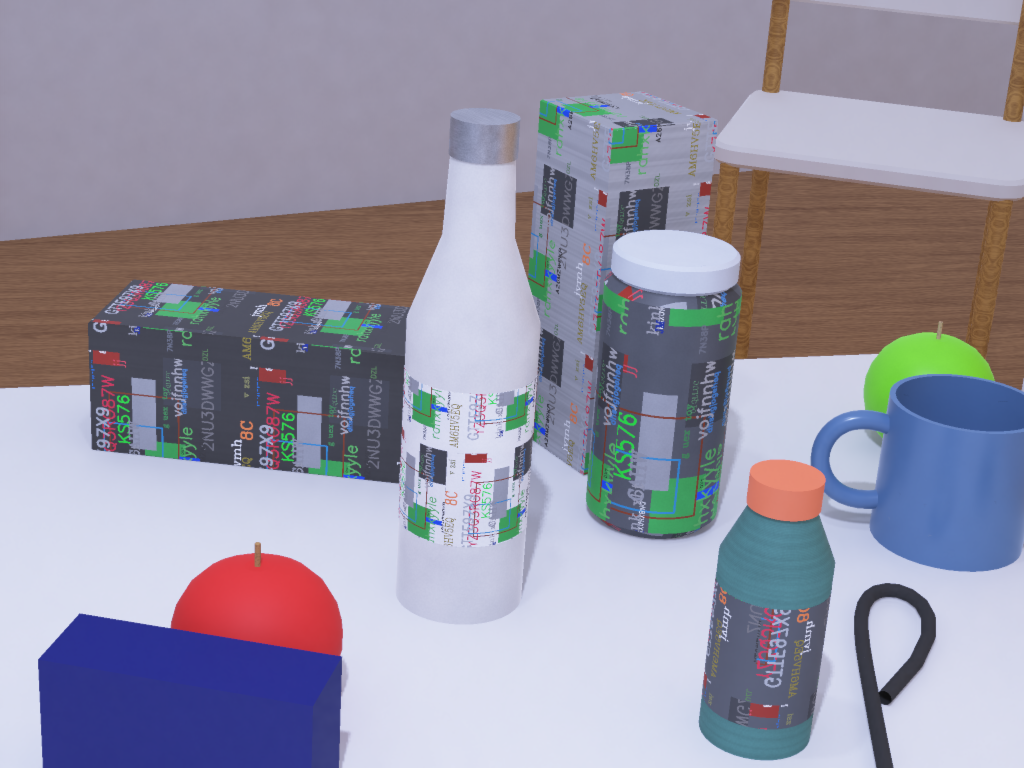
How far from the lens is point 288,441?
94.6 cm

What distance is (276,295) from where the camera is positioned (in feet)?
3.254

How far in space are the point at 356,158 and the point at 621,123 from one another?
279.4 centimetres

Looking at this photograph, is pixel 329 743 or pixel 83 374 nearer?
pixel 329 743

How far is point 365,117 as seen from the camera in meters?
3.635

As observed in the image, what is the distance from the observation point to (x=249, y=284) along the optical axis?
3.209 m

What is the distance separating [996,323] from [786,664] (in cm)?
268.3

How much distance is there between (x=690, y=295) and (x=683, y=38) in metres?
3.195

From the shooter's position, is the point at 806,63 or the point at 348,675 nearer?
the point at 348,675

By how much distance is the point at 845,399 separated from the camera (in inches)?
43.32

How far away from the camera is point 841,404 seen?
109.2 centimetres

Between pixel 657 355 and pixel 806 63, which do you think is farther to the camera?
pixel 806 63

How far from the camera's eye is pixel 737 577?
702 mm

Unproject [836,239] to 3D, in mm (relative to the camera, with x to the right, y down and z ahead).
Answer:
(680, -303, 3700)

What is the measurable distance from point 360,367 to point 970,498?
0.318 meters

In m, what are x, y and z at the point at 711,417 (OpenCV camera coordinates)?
(0.100, 0.017, 0.883)

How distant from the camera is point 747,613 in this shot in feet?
2.307
